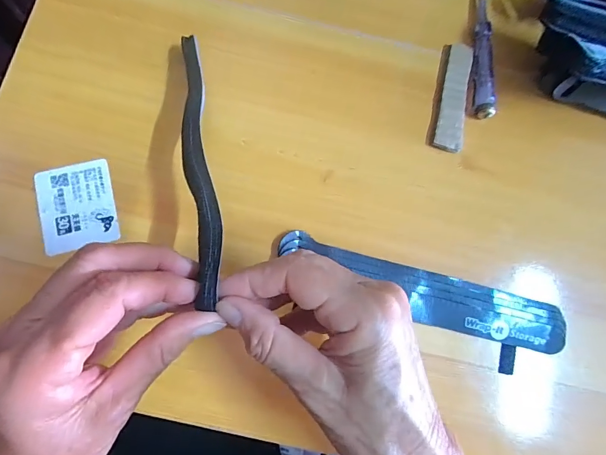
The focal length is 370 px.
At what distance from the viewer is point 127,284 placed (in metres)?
0.154

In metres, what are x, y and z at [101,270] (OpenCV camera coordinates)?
(-0.087, 0.018, 0.159)

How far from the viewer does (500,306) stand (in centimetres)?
25.4

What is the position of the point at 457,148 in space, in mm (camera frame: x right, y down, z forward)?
(113, -57, 270)

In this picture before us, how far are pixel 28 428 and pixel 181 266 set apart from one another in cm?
8.3

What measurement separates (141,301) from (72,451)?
6.3 cm

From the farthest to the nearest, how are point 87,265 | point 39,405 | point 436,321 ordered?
point 436,321
point 87,265
point 39,405

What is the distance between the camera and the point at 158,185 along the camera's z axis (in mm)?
263

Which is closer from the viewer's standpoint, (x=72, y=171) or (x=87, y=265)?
(x=87, y=265)

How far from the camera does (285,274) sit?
167 millimetres

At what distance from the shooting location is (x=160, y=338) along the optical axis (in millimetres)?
169

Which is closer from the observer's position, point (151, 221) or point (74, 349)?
point (74, 349)

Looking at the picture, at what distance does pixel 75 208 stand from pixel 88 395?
15.0 cm

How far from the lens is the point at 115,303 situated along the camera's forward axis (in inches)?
5.90

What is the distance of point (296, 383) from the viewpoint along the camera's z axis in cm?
16.0

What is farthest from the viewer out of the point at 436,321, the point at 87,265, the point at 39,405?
the point at 436,321

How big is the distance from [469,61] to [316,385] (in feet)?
0.860

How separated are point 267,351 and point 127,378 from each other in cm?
6.2

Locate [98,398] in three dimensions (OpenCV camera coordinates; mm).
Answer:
(-85, 71, 154)

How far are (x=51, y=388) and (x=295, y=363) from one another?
0.093 meters

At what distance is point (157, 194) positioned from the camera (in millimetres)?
261

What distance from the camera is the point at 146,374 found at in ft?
0.543

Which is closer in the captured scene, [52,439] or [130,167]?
[52,439]
